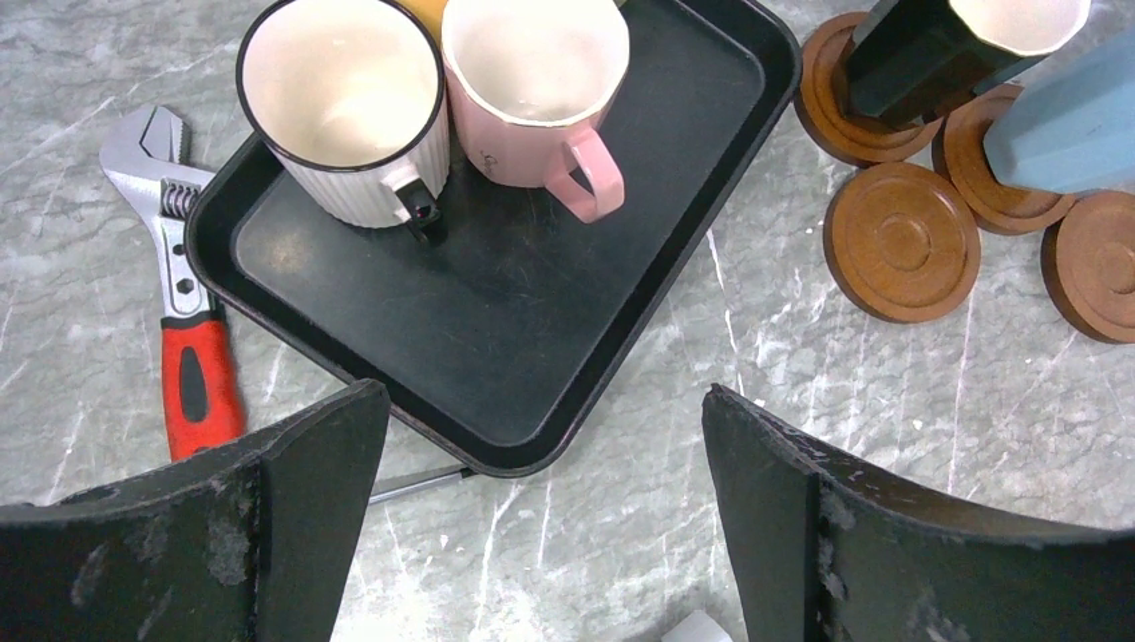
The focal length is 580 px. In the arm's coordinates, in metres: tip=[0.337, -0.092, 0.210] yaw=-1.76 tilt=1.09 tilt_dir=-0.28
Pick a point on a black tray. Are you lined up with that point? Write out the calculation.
Black tray: at (490, 321)
Going straight down, the gripper lands at: (504, 416)
Error right in the picture ≈ -0.010 m
Error up in the picture ≈ 0.056 m
Picture right, in the arm's axes = (cos(yaw), sin(yaw)) = (cos(-1.76), sin(-1.76)) = (-0.188, -0.982)
Picture up, in the arm's axes = (-sin(yaw), cos(yaw)) = (0.982, -0.188)
Move = error right × picture right + error up × picture up = -0.010 × (-0.188, -0.982) + 0.056 × (0.982, -0.188) = (0.057, -0.001) m
Target = tip + move = (0.337, -0.092) + (0.057, -0.001) = (0.394, -0.093) m
Length of the move = √(0.057² + (-0.001)²) = 0.057 m
Lined up (within 0.02 m)? 0.057 ≥ 0.02, so no
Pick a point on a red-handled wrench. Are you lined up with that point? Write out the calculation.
Red-handled wrench: at (143, 153)
Going straight down, the gripper lands at: (504, 416)
Error right in the picture ≈ -0.204 m
Error up in the picture ≈ 0.141 m
Picture right, in the arm's axes = (cos(yaw), sin(yaw)) = (cos(-1.76), sin(-1.76)) = (-0.188, -0.982)
Picture up, in the arm's axes = (-sin(yaw), cos(yaw)) = (0.982, -0.188)
Move = error right × picture right + error up × picture up = -0.204 × (-0.188, -0.982) + 0.141 × (0.982, -0.188) = (0.177, 0.174) m
Target = tip + move = (0.337, -0.092) + (0.177, 0.174) = (0.514, 0.082) m
Length of the move = √(0.177² + 0.174²) = 0.248 m
Lined up (within 0.02 m)? 0.248 ≥ 0.02, so no
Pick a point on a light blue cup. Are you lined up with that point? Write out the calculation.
Light blue cup: at (1062, 137)
Going straight down, the gripper lands at: (504, 416)
Error right in the picture ≈ 0.315 m
Error up in the picture ≈ 0.162 m
Picture right, in the arm's axes = (cos(yaw), sin(yaw)) = (cos(-1.76), sin(-1.76)) = (-0.188, -0.982)
Picture up, in the arm's axes = (-sin(yaw), cos(yaw)) = (0.982, -0.188)
Move = error right × picture right + error up × picture up = 0.315 × (-0.188, -0.982) + 0.162 × (0.982, -0.188) = (0.100, -0.340) m
Target = tip + move = (0.337, -0.092) + (0.100, -0.340) = (0.437, -0.432) m
Length of the move = √(0.100² + (-0.340)²) = 0.354 m
Lined up (within 0.02 m)? 0.354 ≥ 0.02, so no
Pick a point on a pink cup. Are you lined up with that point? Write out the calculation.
Pink cup: at (533, 52)
Going straight down, the gripper lands at: (504, 416)
Error right in the picture ≈ 0.004 m
Error up in the picture ≈ 0.170 m
Picture right, in the arm's axes = (cos(yaw), sin(yaw)) = (cos(-1.76), sin(-1.76)) = (-0.188, -0.982)
Picture up, in the arm's axes = (-sin(yaw), cos(yaw)) = (0.982, -0.188)
Move = error right × picture right + error up × picture up = 0.004 × (-0.188, -0.982) + 0.170 × (0.982, -0.188) = (0.166, -0.036) m
Target = tip + move = (0.337, -0.092) + (0.166, -0.036) = (0.503, -0.128) m
Length of the move = √(0.166² + (-0.036)²) = 0.170 m
Lined up (within 0.02 m)? 0.170 ≥ 0.02, so no
